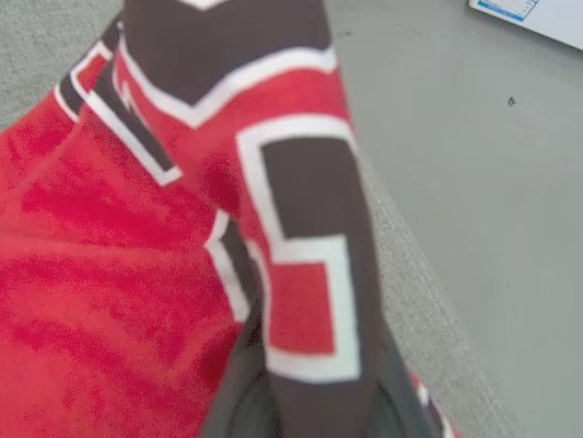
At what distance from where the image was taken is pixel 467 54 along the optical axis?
2.544 feet

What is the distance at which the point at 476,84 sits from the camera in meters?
0.754

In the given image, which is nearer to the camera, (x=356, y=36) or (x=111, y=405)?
(x=111, y=405)

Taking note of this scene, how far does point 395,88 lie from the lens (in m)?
0.733

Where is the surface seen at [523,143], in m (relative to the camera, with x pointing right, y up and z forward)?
(0.312, 0.102, 0.713)

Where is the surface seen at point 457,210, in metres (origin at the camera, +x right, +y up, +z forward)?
(0.199, 0.010, 0.637)

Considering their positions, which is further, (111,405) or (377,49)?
(377,49)

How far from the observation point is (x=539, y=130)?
736 millimetres

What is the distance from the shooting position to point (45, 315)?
0.352 feet

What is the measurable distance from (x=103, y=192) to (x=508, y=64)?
2.587 feet

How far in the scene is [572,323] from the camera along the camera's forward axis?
1.920ft

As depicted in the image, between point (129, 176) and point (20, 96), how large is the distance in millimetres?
104

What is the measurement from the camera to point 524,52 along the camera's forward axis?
792mm

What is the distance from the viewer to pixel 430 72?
2.470ft

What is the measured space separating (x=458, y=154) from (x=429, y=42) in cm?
19.0

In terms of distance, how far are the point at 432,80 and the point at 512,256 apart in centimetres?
27.8

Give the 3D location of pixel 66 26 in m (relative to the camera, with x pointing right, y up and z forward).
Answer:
(-0.087, 0.074, 0.209)

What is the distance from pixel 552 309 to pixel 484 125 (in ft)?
0.886

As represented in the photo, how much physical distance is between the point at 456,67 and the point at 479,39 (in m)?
0.070

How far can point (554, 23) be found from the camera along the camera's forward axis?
0.771 m
